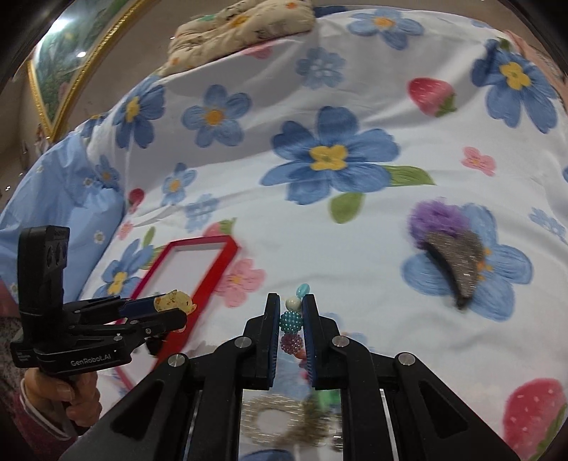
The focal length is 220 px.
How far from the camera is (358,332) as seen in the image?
0.192 meters

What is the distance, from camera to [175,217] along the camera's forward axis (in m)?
0.520

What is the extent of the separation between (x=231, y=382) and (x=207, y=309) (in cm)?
25.6

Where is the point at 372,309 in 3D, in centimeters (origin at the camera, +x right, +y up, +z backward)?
(8.4, -6.6, -20.2)

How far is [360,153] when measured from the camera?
39.3 cm

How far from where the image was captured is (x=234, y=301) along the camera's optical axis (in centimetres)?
27.9

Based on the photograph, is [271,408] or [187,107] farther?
[187,107]

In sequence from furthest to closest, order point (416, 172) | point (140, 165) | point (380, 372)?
point (140, 165) > point (416, 172) > point (380, 372)

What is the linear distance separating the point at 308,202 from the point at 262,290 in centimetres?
16.2

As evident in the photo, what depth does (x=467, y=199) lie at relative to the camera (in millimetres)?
238

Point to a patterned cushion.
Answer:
(241, 25)

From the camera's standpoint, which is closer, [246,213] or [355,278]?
[355,278]

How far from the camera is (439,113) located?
0.321 meters

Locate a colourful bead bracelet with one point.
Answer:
(291, 331)

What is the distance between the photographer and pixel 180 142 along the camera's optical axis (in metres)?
0.495

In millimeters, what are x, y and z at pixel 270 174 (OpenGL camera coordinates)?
(-39, 148, -455)

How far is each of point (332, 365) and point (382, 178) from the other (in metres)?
0.341

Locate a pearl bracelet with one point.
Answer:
(269, 415)

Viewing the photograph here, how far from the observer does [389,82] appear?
34.0 cm

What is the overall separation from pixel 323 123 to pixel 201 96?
30.8cm

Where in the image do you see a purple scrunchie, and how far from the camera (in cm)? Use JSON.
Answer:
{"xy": [438, 220], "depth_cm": 21.3}
